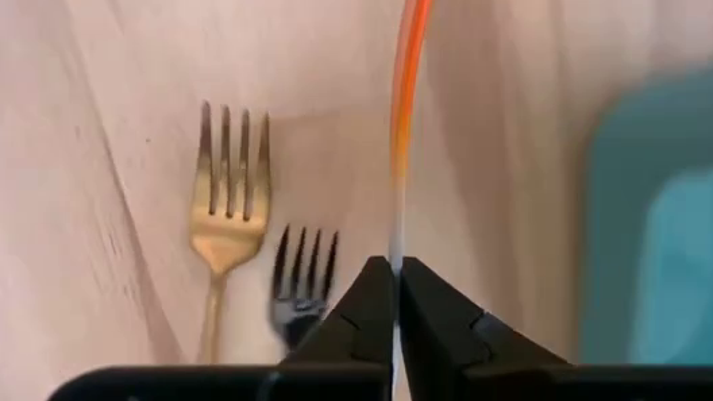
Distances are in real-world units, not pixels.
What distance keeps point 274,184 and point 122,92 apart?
5.8 cm

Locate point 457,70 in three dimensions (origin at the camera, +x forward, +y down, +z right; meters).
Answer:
(0.154, -0.046, 0.036)

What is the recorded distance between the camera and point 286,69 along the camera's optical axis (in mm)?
149

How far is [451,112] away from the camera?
0.517 feet

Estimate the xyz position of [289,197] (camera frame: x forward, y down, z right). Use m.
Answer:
(0.159, -0.001, -0.024)

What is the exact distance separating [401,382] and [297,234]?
0.077 meters

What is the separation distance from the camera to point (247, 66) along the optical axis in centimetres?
14.7

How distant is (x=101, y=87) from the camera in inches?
5.68

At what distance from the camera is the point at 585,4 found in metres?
0.154

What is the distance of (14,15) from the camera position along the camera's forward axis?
5.40 inches

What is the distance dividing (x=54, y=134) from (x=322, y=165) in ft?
0.295

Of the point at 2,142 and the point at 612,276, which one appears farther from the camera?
the point at 612,276

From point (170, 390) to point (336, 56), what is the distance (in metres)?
0.131

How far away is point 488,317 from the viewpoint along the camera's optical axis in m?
0.074

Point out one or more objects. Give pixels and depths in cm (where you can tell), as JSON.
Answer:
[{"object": "gold fork", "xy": [223, 216], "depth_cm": 15.7}, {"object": "orange-handled fork", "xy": [405, 101]}, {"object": "blue-handled fork", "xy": [300, 289], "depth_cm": 16.6}]

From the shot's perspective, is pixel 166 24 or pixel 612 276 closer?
pixel 166 24

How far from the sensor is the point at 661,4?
6.15 inches
